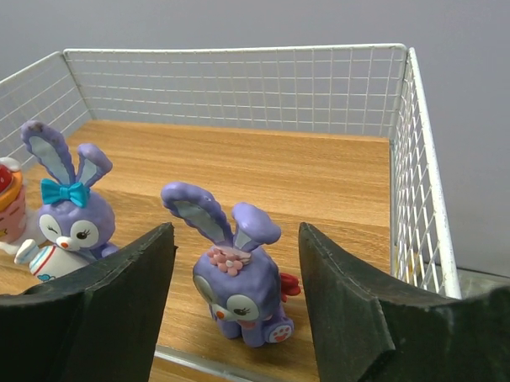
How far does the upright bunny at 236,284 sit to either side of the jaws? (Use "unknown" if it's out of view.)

Right by 0.002 m.

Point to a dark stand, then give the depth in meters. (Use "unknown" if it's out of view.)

unknown

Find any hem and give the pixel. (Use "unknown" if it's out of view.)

unknown

